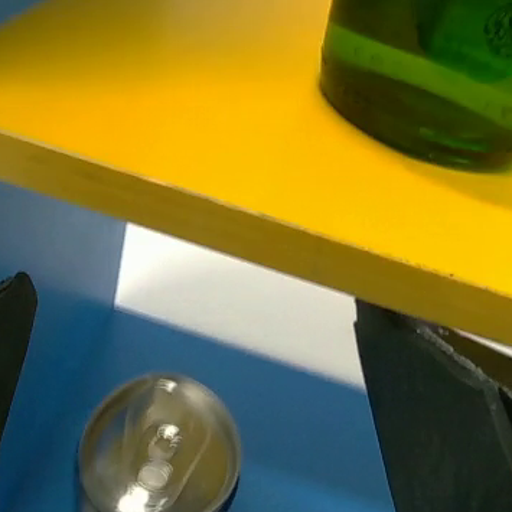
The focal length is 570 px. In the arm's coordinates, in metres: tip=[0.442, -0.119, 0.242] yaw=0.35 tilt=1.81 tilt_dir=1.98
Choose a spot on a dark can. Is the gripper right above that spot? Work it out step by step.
Dark can: at (157, 455)
Where the gripper would land: (193, 292)
Offset right in the picture ≈ 0.004 m
Offset up in the picture ≈ -0.006 m
Picture right, in the arm's axes = (cos(yaw), sin(yaw)) = (cos(0.35), sin(0.35)) = (0.939, 0.343)
Picture up, in the arm's axes = (-sin(yaw), cos(yaw)) = (-0.343, 0.939)
Move = offset right * picture right + offset up * picture up = 0.004 * (0.939, 0.343) + (-0.006) * (-0.343, 0.939) = (0.006, -0.004) m
Goal = tip + move = (0.442, -0.119) + (0.006, -0.004) = (0.448, -0.123) m
Distance to move = sqrt(0.006^2 + (-0.004)^2) = 0.007 m
Lined up (within 0.02 m)? 0.007 < 0.02, so yes
